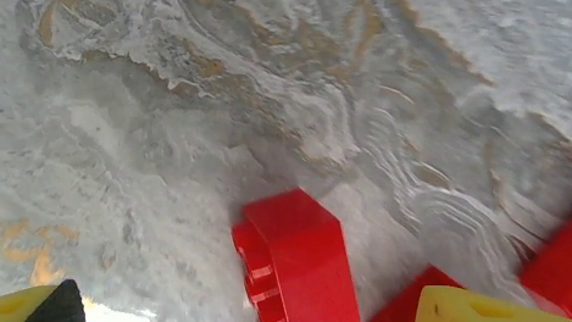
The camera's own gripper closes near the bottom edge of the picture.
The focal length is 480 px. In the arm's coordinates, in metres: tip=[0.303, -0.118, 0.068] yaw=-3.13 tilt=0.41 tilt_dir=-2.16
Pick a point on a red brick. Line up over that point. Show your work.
Red brick: pixel (301, 279)
Going straight down, the gripper lands at: (204, 230)
Offset right in the image ≈ 0.020 m
Offset up in the image ≈ -0.004 m
Image right, in the arm's axes = (cos(yaw), sin(yaw)) = (cos(-3.13), sin(-3.13)) = (-1.000, -0.012)
Image up, in the arm's axes = (-sin(yaw), cos(yaw)) = (0.012, -1.000)
Move = offset right * image right + offset up * image up = 0.020 * (-1.000, -0.012) + (-0.004) * (0.012, -1.000) = (-0.020, 0.004) m
Target = tip + move = (0.303, -0.118) + (-0.020, 0.004) = (0.283, -0.114) m
Distance to move = sqrt((-0.020)^2 + 0.004^2) = 0.02040 m
Lined up to begin with (within 0.02 m)? 0.02040 >= 0.02, so no
